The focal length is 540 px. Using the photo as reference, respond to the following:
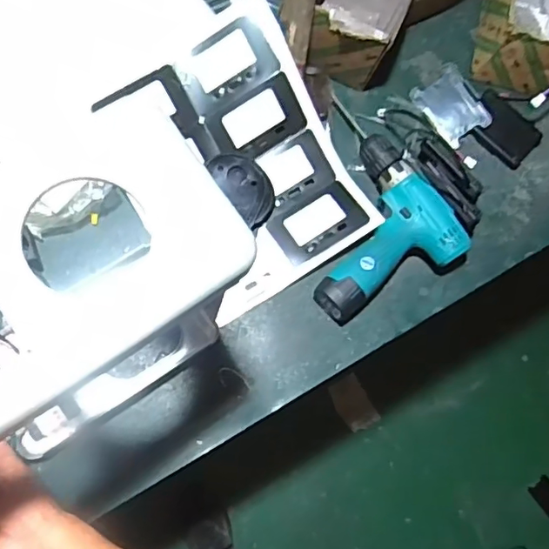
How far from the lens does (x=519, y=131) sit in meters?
0.747

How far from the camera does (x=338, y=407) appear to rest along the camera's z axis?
1328mm

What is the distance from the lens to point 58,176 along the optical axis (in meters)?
0.340

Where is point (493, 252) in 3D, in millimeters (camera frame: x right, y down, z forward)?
(277, -24, 714)

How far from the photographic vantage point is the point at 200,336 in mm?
633

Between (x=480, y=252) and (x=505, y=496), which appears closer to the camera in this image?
(x=480, y=252)

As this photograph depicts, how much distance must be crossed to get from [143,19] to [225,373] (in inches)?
16.22

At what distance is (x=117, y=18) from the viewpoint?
0.631 metres

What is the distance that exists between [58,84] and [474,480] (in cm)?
126.0

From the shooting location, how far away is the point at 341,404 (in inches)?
52.28

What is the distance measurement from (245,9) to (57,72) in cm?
22.5

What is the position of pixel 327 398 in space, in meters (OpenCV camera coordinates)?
(0.130, 0.312, 1.330)

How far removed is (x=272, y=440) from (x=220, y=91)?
2.842 ft

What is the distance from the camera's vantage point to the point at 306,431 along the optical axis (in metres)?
1.299

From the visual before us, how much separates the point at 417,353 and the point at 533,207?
0.661 m

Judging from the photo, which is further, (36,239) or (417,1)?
(417,1)

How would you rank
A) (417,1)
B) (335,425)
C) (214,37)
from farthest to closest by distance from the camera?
(335,425)
(417,1)
(214,37)

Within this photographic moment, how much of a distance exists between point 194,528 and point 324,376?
741 mm

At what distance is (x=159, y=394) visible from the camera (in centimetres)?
61.7

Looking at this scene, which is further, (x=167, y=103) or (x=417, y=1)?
(x=417, y=1)

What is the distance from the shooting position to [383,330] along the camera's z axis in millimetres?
677

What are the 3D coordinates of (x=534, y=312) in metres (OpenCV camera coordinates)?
(0.655, 0.104, 1.412)

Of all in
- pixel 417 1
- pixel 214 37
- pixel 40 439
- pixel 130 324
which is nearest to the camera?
pixel 130 324
